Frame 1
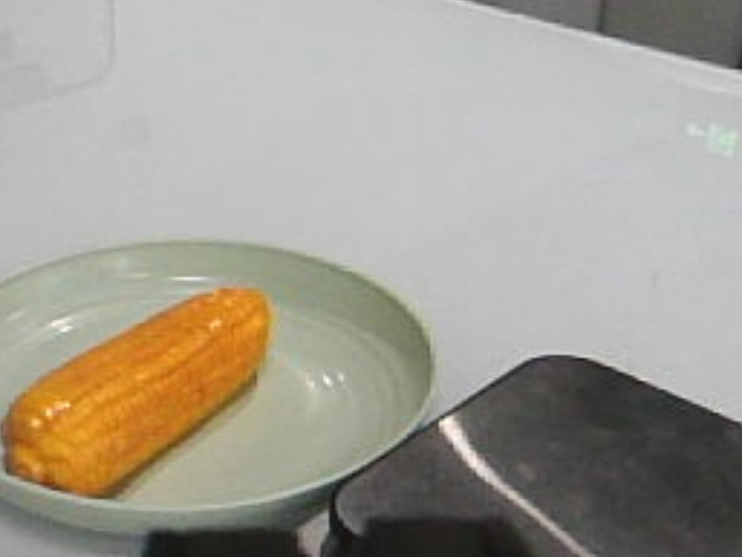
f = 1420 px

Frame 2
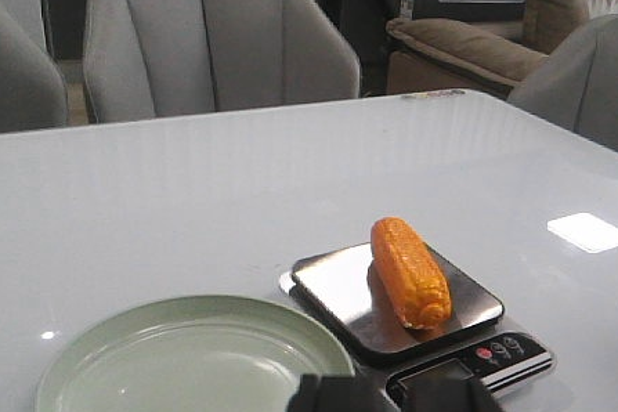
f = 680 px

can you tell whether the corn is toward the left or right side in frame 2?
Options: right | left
right
